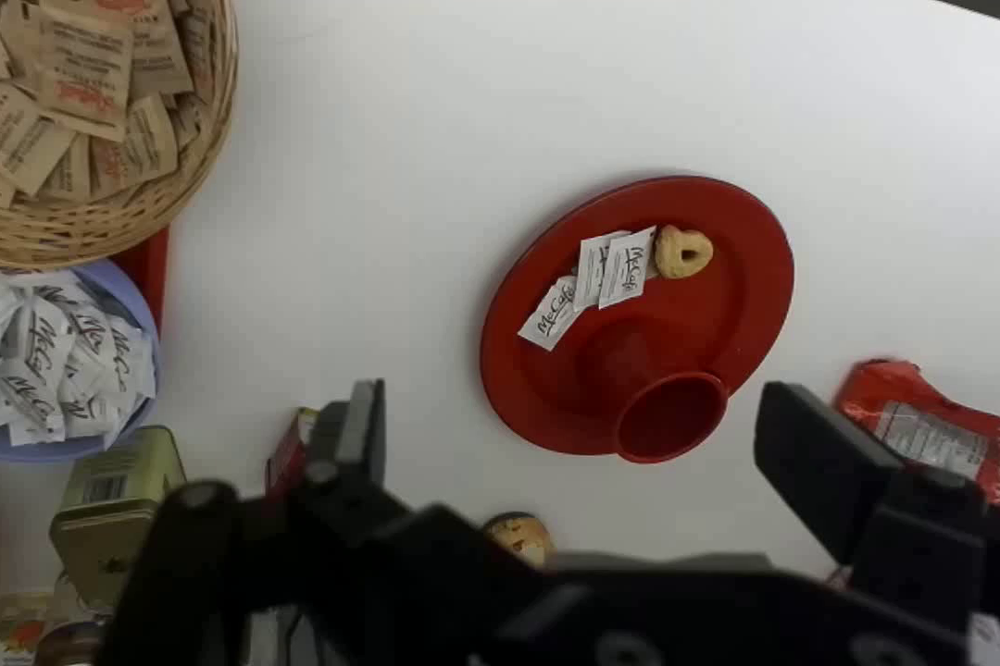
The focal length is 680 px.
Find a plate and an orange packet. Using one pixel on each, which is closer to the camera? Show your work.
Plate: pixel (750, 265), depth ~ 52.9 cm
Orange packet: pixel (939, 439), depth ~ 59.9 cm
Depths: 52.9 < 59.9
Answer: plate
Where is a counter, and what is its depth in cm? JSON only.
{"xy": [347, 185], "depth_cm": 44.5}
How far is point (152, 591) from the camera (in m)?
0.089
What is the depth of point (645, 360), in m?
0.518
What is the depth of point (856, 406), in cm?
63.9
